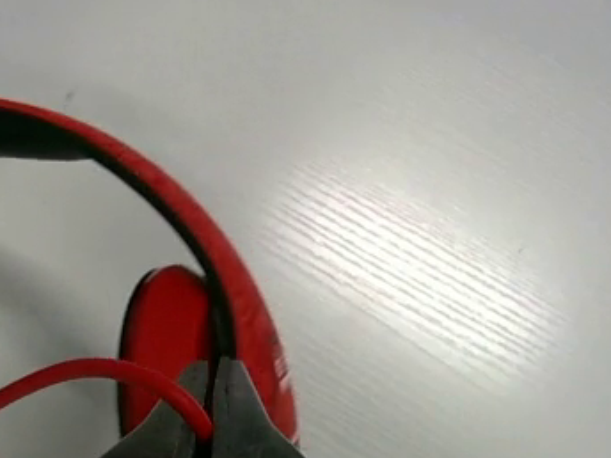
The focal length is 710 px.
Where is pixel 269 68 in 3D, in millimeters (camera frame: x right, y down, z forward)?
(-20, -84, 378)

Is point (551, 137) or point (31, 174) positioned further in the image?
point (551, 137)

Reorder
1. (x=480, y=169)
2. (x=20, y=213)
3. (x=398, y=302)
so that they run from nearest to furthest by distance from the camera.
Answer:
(x=20, y=213) → (x=398, y=302) → (x=480, y=169)

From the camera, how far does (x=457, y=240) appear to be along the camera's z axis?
37.5 centimetres

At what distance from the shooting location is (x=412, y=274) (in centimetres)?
36.7

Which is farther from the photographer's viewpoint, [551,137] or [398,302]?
[551,137]

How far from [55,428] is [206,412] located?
0.240 meters

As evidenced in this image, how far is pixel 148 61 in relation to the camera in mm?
367

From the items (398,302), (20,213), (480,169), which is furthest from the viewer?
(480,169)

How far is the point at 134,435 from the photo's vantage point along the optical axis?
9.8 centimetres

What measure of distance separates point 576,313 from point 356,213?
12.7 centimetres

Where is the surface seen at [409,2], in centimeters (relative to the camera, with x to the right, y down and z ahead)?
(5.6, -12.3, 40.2)

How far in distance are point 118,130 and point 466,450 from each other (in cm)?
23.8

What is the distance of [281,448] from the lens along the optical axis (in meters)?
0.095

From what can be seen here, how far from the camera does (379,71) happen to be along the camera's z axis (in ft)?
1.277

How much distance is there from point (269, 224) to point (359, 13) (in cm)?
12.9

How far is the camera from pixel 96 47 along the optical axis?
0.363 m

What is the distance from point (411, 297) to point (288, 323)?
0.213 ft

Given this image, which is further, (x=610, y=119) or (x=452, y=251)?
(x=610, y=119)

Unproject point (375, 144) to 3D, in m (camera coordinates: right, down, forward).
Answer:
(0.036, -0.044, 0.380)

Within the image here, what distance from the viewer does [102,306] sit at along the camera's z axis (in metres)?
0.335

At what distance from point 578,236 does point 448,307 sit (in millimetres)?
83

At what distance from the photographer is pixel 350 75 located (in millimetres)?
386
